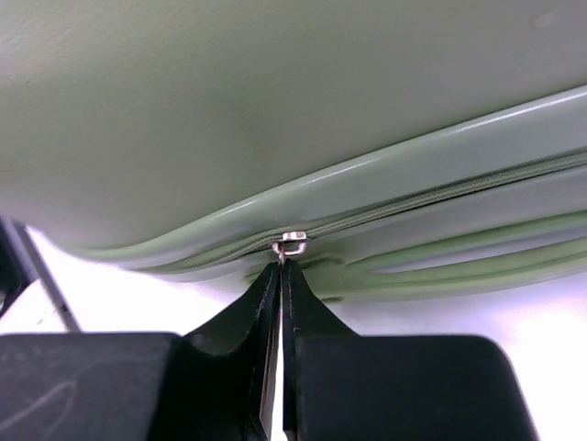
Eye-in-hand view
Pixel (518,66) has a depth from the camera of 2.9 in.
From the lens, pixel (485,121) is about 3.2 in away.
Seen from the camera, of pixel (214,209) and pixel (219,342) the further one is pixel (214,209).
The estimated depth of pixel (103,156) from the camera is 3.8 in.
